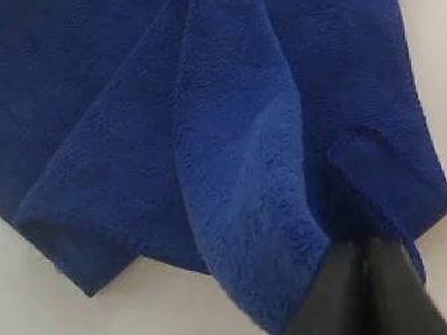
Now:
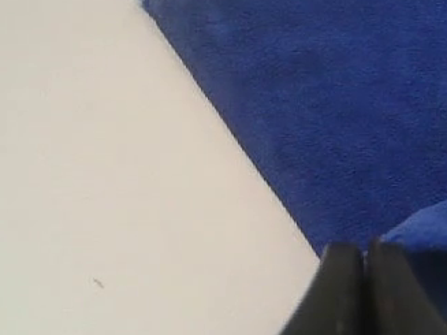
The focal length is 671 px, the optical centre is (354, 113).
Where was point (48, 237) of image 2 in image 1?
out of view
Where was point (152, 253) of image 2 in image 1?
out of view
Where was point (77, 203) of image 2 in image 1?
out of view
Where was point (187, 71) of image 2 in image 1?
out of view
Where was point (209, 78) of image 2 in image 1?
out of view
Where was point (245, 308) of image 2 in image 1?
out of view
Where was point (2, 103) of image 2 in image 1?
out of view
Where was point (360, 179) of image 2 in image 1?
out of view
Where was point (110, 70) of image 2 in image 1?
out of view
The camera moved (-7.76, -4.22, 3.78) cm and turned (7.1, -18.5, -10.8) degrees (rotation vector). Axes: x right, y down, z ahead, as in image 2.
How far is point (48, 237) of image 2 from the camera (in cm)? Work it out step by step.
Same point in image 1: out of view, so can't triangulate
Depth by eye ≈ 32.4 cm
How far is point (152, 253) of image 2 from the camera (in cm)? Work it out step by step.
Same point in image 1: out of view, so can't triangulate
Depth by eye ≈ 32.0 cm
